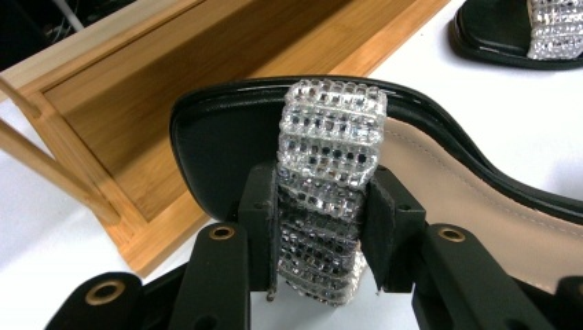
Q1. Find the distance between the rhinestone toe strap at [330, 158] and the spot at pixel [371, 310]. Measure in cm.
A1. About 9.7 centimeters.

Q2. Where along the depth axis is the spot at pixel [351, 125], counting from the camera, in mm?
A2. Maybe 86 millimeters.

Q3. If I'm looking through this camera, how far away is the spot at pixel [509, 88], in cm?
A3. It's about 21.4 centimeters away.

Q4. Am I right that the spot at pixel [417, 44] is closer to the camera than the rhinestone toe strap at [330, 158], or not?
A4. Nope

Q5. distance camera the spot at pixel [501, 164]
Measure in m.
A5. Approximately 0.182 meters.

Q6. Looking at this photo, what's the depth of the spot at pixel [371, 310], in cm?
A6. It's about 14.7 centimeters away.

